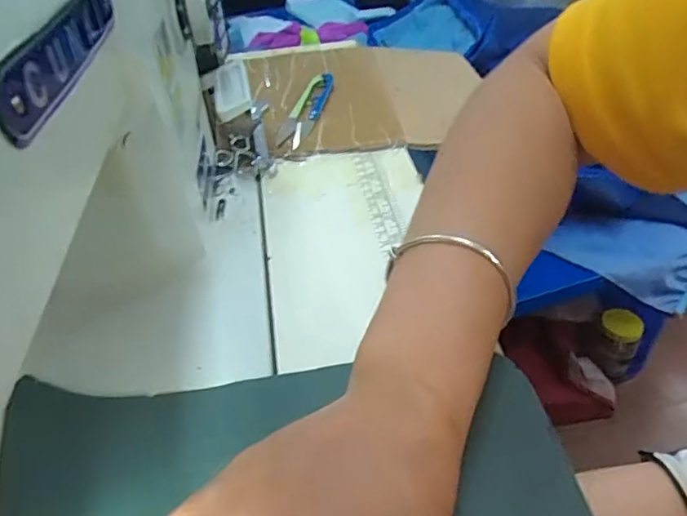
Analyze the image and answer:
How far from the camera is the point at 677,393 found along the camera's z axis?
110.7 cm

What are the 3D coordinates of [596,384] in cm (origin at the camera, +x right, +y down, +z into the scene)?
(48.6, 24.4, 105.1)

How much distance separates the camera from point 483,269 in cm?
24.6

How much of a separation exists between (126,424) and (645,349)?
1.077m

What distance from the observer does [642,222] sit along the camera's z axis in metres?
0.680

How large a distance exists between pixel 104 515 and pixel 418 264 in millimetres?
188

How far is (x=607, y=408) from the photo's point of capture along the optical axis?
1.068m

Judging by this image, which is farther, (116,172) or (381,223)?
(381,223)

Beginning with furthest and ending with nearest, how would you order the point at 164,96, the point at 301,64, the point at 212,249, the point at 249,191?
the point at 301,64, the point at 249,191, the point at 212,249, the point at 164,96

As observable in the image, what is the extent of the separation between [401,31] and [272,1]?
30.69 inches

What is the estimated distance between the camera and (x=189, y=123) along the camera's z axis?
36.2 centimetres

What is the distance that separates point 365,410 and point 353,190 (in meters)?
0.235

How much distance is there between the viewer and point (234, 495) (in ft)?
0.598

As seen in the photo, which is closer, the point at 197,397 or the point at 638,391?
the point at 197,397

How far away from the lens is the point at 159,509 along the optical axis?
260 millimetres

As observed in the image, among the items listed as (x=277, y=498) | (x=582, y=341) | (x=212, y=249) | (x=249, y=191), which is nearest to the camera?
(x=277, y=498)

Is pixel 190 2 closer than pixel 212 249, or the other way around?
pixel 190 2

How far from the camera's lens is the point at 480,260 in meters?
0.249

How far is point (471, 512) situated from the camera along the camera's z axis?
23.2 cm

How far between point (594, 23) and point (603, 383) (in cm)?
94.3

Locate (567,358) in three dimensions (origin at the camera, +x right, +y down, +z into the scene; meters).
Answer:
(0.418, 0.186, 1.018)

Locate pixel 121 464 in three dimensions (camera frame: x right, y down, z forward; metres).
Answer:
(-0.109, 0.101, 0.268)

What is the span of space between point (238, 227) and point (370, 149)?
13.4 cm
